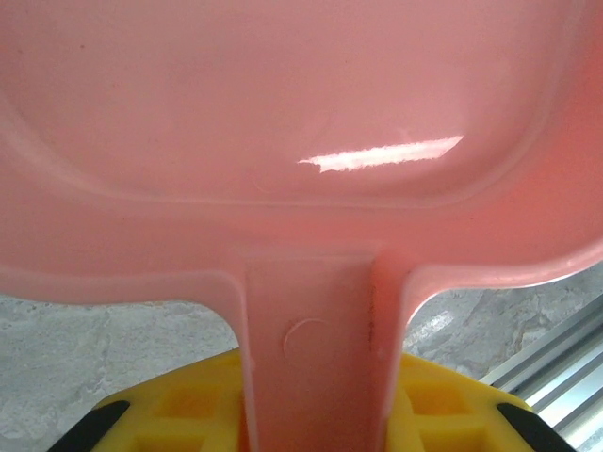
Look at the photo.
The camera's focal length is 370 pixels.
point (17,414)/point (369,363) closer to camera - point (369,363)
point (25,202) distance from lens - 6.9 cm
nearer item, point (256,17) vs point (130,352) - point (256,17)
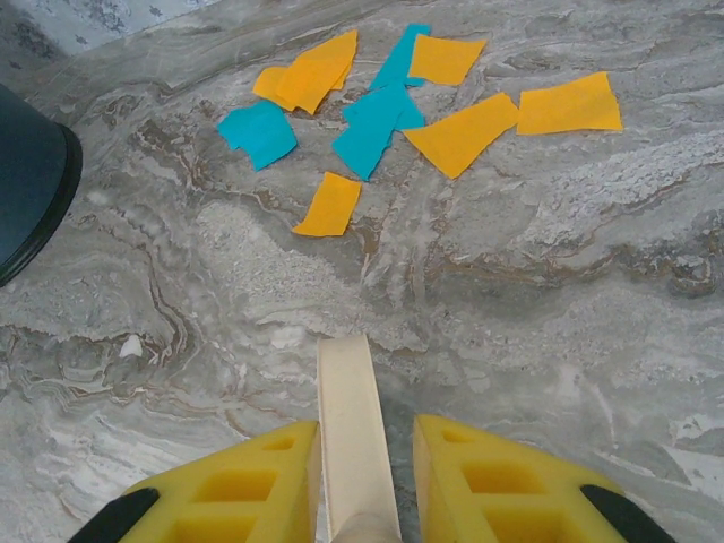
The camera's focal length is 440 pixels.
point (372,385)/point (520,172) closer to camera - point (372,385)
point (182,430) distance from lens - 29.0 cm
